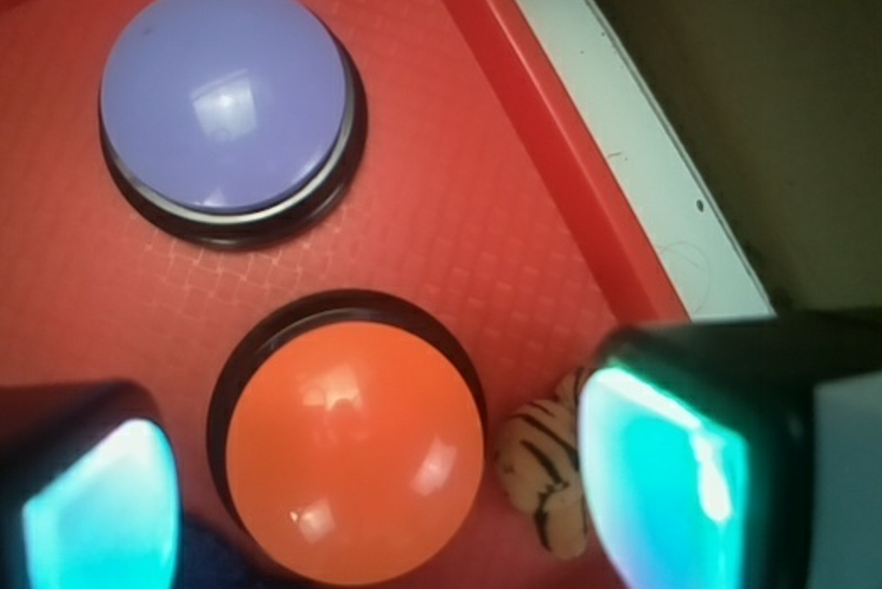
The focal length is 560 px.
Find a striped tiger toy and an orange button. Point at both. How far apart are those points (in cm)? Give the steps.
Striped tiger toy: pixel (543, 475), depth: about 16.3 cm
Orange button: pixel (354, 451), depth: about 14.5 cm
Gap in the image plane: about 5.7 cm
Depth gap = 16.3 - 14.5 = 1.8 cm
Straight-line distance = sqrt(gap in the image plane^2 + depth gap^2) = sqrt(5.7^2 + 1.8^2) = 6.0 cm
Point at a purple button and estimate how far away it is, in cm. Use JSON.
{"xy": [225, 102], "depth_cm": 15.5}
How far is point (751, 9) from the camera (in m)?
0.178
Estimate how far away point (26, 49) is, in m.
0.186
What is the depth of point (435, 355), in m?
0.153
